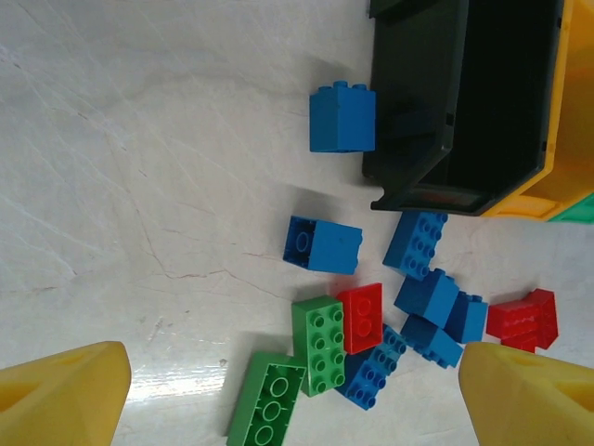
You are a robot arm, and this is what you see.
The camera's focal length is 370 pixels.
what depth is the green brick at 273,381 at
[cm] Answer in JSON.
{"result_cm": 23.2}
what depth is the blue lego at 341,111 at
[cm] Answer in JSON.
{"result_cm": 22.7}
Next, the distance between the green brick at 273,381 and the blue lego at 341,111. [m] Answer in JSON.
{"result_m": 0.176}
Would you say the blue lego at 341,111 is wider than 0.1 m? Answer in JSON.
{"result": false}
